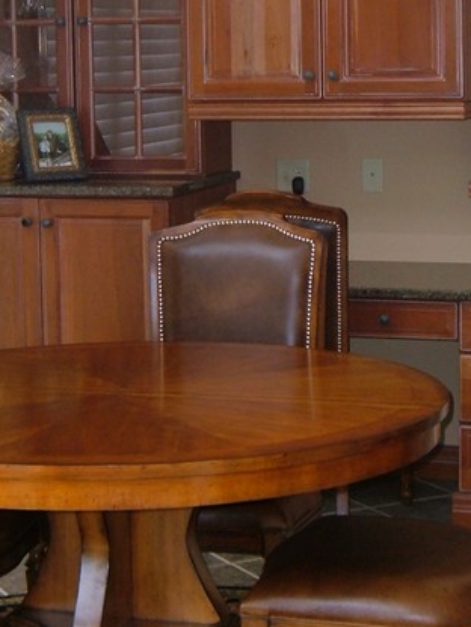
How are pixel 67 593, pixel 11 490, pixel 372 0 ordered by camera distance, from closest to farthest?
pixel 11 490 < pixel 67 593 < pixel 372 0

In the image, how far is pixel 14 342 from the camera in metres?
5.19

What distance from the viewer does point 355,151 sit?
546 cm

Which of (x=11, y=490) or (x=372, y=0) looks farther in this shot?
(x=372, y=0)

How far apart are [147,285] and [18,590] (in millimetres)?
875

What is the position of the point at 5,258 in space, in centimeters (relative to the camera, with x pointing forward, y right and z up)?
(514, -72, 17)

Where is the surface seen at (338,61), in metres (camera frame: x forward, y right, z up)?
(4.81, 0.30, 0.74)

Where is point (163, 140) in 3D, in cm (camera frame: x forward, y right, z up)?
(530, -23, 56)

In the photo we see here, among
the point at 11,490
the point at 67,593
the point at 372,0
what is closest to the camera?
the point at 11,490

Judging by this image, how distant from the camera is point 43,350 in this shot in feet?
12.6

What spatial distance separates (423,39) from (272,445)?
2.24 m

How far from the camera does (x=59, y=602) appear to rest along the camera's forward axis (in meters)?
3.33

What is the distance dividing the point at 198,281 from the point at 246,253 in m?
0.14

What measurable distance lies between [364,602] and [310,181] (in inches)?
109

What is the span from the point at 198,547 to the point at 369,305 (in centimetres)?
166

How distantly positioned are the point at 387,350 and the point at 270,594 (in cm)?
261

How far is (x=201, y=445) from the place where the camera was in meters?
2.81

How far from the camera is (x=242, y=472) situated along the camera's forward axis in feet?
9.04

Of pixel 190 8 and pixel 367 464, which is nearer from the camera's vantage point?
pixel 367 464

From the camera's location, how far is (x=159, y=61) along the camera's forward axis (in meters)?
5.28

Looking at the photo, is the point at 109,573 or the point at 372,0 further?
the point at 372,0

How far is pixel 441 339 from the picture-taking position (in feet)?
16.7

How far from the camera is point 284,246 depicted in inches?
158
